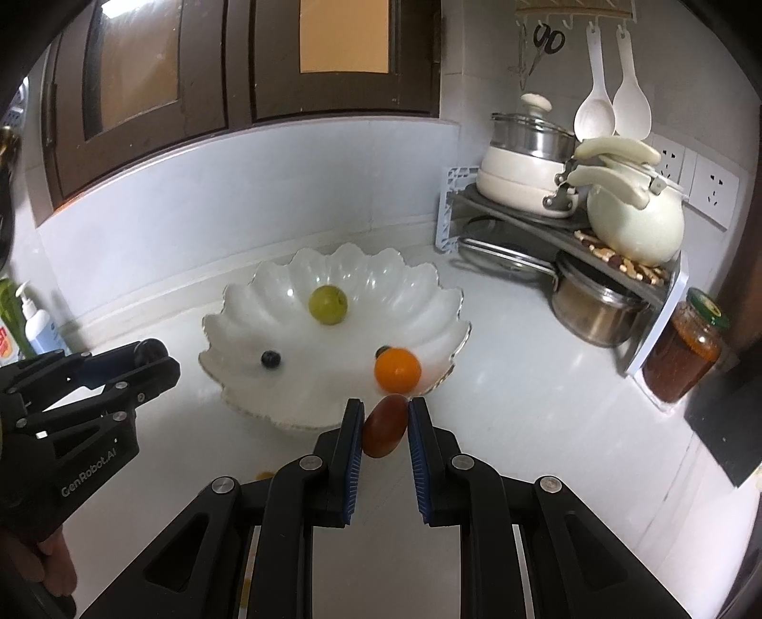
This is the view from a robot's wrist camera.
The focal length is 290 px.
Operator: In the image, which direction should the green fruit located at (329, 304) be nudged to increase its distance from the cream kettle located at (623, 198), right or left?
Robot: left
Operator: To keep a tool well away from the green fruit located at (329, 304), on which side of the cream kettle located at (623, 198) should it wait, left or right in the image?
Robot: right
